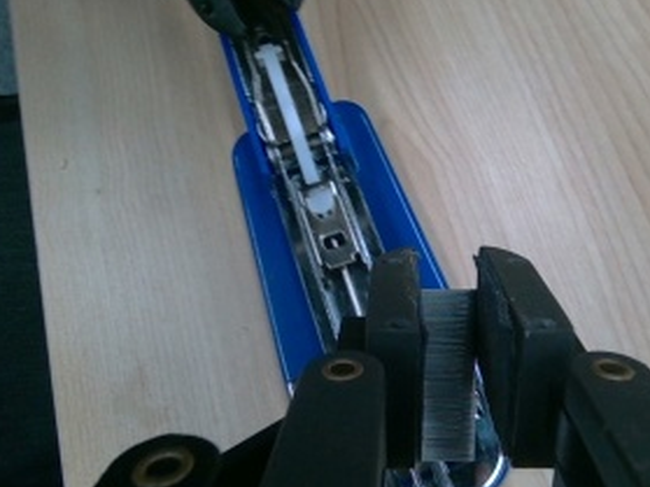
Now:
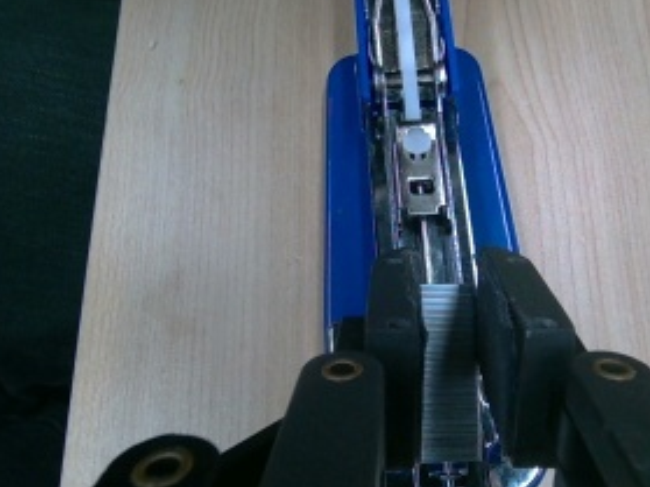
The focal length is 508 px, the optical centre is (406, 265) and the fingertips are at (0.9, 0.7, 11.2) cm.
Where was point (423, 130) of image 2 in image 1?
[324, 189]
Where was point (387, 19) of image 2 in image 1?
[269, 96]
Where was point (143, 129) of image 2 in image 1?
[74, 245]
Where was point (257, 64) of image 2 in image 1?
[165, 158]
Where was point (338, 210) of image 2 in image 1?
[271, 275]
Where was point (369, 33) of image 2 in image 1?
[255, 114]
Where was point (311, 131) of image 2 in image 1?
[230, 207]
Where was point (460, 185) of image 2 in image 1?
[371, 228]
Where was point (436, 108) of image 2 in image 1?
[330, 166]
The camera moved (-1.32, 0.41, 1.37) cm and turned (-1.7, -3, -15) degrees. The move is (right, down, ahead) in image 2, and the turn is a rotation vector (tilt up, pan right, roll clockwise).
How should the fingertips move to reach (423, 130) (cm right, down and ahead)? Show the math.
In image 1: (324, 189)
Lens distortion: small
With the camera's turn undone = (324, 189) rotated by (1.7, 3, 15) degrees = (375, 159)
Parallax in x = 375 - 423 = -48 px
Pixels from centre = 375 - 406 = -31 px
Depth = (focal length × move right - pixels from centre × move ahead) / parallax = (508 × (-1.32) - (-31) × 1.37) / (-48) = (-670.56 - (-42.47)) / (-48) = -628.09 / (-48) = 13.1 cm
Right of the camera = (x - centre x) × depth / focal length = (423 - 406) × 13.1 / 508 = 0.4 cm
Down from the camera = (y - centre y) × depth / focal length = (130 - 265) × 13.1 / 508 = -3.5 cm
Offset = (right, down, depth) - fingertips = (0.4, -3.5, 13.1) - (0.9, 0.7, 11.2) = (-0.5, -4.2, 1.9) cm
Between the fingers? no
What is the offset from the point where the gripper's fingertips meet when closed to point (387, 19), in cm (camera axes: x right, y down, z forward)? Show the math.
In image 1: (269, 96)
Lens distortion: small
With the camera's turn undone = (269, 96) rotated by (1.7, 3, 15) degrees = (346, 55)
Parallax in x = 346 - 387 = -41 px
Pixels from centre = 346 - 406 = -60 px
Depth = (focal length × move right - pixels from centre × move ahead) / parallax = (508 × (-1.32) - (-60) × 1.37) / (-41) = (-670.56 - (-82.2)) / (-41) = -588.36 / (-41) = 14.4 cm
Right of the camera = (x - centre x) × depth / focal length = (387 - 406) × 14.4 / 508 = -0.5 cm
Down from the camera = (y - centre y) × depth / focal length = (19 - 265) × 14.4 / 508 = -7.0 cm
Offset = (right, down, depth) - fingertips = (-0.5, -7.0, 14.4) - (0.9, 0.7, 11.2) = (-1.4, -7.7, 3.2) cm
Between the fingers? no
